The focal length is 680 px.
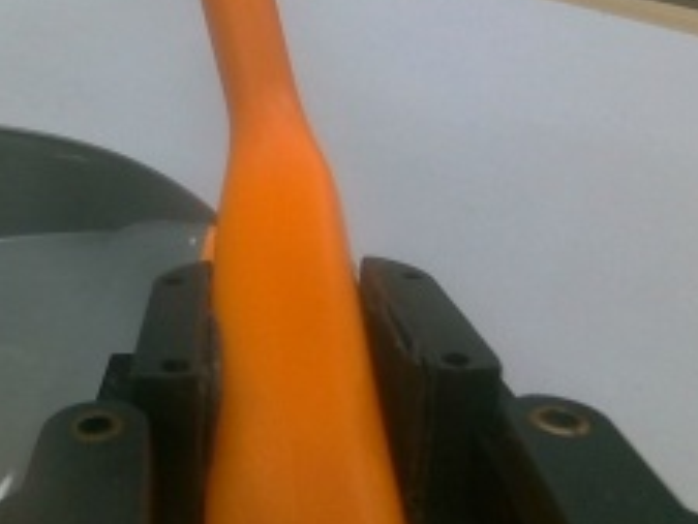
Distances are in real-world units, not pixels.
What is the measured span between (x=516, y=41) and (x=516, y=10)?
0.038 meters

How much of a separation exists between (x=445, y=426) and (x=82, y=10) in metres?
0.318

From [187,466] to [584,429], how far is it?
0.041 m

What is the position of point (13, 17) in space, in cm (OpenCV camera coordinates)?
(-16.3, -12.1, 30.8)

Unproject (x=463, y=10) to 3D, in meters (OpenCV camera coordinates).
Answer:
(0.056, -0.127, 0.357)

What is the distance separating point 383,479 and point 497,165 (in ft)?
0.625

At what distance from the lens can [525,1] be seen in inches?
14.66

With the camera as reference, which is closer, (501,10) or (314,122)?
(314,122)

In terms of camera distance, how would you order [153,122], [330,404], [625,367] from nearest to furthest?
[330,404] → [625,367] → [153,122]

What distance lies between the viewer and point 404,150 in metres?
0.251

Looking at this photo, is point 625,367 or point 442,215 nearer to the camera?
point 625,367

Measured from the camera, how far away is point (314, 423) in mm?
77

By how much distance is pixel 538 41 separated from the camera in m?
0.335

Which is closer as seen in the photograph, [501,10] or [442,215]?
[442,215]

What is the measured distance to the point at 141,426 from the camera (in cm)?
6.5

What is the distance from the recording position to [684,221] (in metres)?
0.235

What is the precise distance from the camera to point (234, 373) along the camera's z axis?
0.083 metres

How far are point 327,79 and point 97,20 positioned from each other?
12.3 cm

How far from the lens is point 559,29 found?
0.347 metres

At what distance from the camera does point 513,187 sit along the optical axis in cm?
23.9

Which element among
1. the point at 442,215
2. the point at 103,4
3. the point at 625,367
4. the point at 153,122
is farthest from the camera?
the point at 103,4

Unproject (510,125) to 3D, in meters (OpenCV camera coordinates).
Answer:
(0.060, -0.052, 0.272)

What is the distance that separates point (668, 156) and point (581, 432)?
0.729 feet
